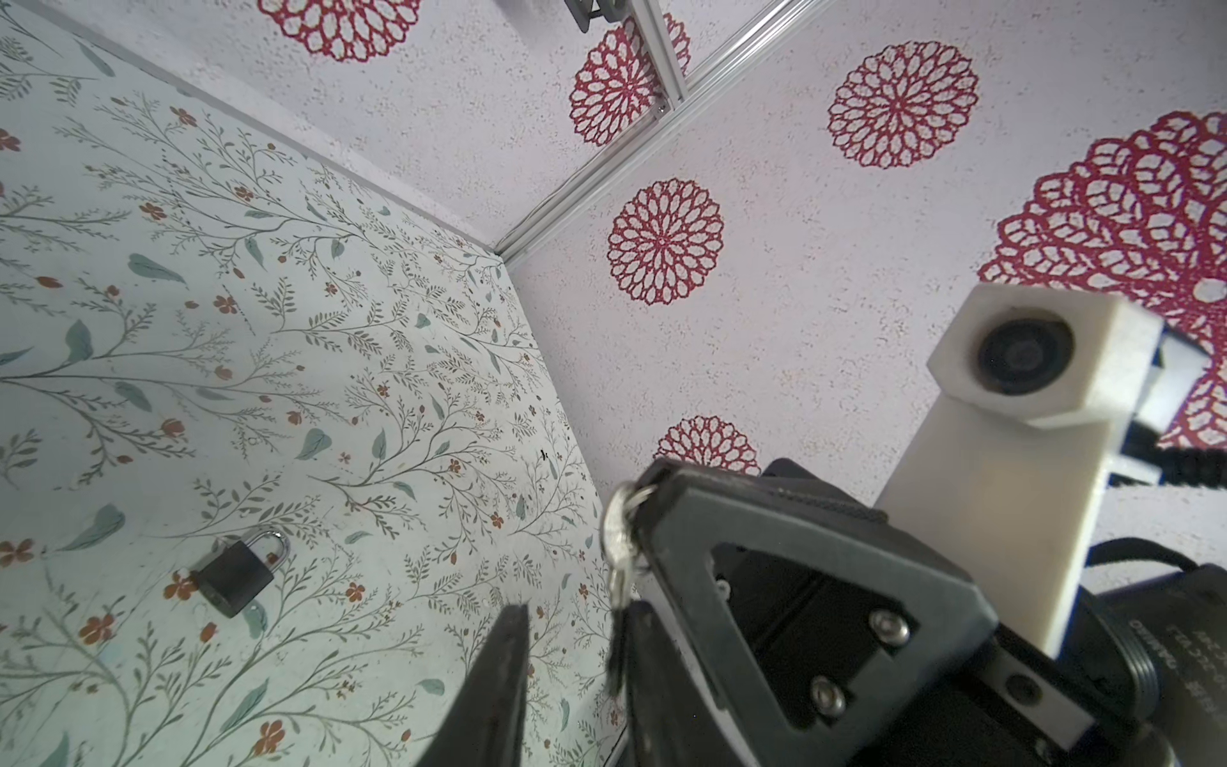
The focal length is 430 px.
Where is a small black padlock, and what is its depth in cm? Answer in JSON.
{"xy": [236, 576], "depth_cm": 26.2}
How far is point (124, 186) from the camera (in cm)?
32.6
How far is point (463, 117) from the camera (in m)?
0.61
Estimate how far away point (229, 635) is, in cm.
25.5
